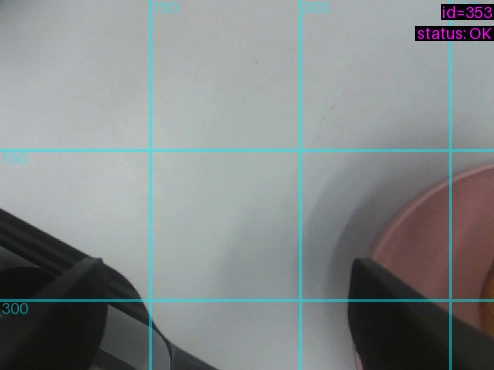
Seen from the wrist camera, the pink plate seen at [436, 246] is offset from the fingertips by 5 in to the right.
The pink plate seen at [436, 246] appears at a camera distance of 10 in.
